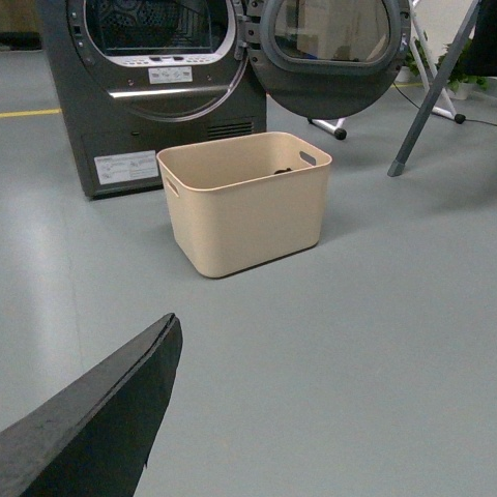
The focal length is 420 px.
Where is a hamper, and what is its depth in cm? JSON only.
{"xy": [247, 200], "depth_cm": 90.5}
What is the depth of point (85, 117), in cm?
111.5
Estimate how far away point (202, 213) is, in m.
0.87
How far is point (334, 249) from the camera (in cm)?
112.0
